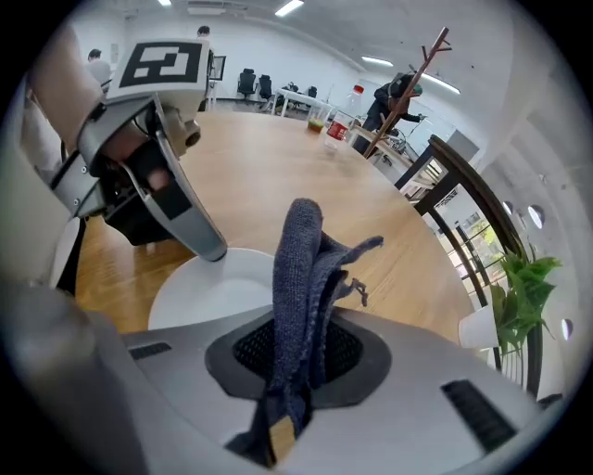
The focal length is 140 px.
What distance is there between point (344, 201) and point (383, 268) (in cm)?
14.1

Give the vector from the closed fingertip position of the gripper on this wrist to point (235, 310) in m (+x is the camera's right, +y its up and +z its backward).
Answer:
(-0.050, -0.014, -0.004)

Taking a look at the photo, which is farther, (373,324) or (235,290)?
(235,290)

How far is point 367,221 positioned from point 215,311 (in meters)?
0.270

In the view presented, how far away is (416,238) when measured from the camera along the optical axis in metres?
0.296

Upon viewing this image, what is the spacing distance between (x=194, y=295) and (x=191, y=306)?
0.010 metres

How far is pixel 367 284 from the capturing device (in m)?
0.174

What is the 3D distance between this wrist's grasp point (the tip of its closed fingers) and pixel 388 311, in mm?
149

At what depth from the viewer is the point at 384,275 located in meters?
0.193

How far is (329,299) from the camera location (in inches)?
3.28

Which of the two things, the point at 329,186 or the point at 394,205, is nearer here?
the point at 329,186

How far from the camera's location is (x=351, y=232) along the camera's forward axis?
0.220 metres

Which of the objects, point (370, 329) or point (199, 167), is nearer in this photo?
point (370, 329)

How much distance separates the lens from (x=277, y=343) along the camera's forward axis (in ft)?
0.231

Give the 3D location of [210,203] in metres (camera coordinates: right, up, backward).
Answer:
(-0.116, 0.042, -0.163)

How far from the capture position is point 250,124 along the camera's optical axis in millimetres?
360

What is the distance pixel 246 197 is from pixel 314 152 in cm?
27.2

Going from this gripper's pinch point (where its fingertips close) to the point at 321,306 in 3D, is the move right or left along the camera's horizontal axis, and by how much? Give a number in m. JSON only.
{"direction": "right", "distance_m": 0.020}

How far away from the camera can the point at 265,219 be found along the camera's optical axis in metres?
0.178

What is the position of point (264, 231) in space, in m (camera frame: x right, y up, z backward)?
(-0.043, 0.005, -0.168)

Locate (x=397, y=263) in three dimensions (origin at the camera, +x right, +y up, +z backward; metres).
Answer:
(0.176, -0.049, -0.220)

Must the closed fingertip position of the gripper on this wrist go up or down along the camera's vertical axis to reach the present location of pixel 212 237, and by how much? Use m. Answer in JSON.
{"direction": "up", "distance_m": 0.052}

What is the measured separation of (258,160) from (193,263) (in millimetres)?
226

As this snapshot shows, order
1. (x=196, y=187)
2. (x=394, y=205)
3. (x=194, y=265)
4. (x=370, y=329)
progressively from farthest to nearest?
(x=394, y=205), (x=196, y=187), (x=194, y=265), (x=370, y=329)

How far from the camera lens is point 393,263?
214mm

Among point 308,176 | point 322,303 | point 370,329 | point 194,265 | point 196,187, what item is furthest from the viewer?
point 308,176

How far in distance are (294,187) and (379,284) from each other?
204mm
